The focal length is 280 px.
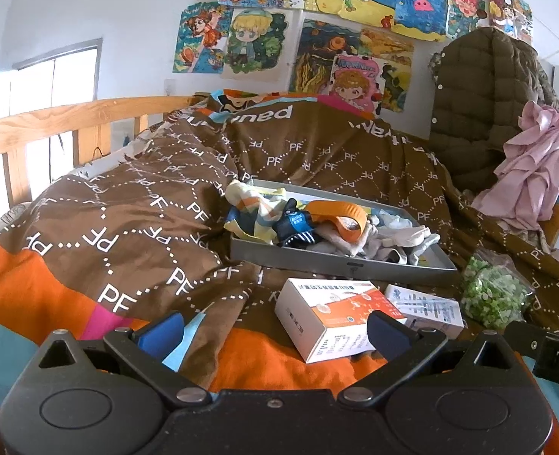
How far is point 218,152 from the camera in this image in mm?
642

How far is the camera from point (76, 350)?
0.07 metres

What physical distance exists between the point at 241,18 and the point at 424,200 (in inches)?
43.29

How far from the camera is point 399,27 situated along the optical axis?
97.4cm

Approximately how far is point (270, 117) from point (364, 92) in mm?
596

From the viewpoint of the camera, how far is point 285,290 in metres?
0.28

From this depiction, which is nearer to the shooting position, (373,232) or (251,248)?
(251,248)

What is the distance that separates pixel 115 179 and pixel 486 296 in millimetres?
583

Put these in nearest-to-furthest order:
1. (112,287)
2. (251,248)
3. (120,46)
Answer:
1. (112,287)
2. (251,248)
3. (120,46)

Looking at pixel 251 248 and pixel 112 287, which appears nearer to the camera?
pixel 112 287

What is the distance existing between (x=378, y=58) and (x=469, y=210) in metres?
0.85

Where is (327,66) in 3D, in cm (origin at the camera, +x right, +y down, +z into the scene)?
(21.1, -71.3, 109.9)

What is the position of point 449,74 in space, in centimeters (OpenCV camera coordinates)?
(62.6, -57.5, 80.0)

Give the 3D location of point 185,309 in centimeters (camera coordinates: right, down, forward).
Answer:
(-9.2, 7.9, 25.7)

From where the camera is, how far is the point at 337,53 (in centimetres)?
106.8

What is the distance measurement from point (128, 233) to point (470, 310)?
470mm

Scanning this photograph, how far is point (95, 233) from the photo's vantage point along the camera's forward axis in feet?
0.82

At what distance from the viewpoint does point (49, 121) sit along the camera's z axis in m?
0.35

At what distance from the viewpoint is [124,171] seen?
0.42m

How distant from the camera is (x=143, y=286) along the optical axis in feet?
0.82

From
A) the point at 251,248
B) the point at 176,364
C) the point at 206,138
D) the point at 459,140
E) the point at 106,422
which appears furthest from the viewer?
the point at 459,140

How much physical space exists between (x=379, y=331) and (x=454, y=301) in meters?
0.30

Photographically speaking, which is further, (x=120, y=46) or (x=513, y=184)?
(x=120, y=46)
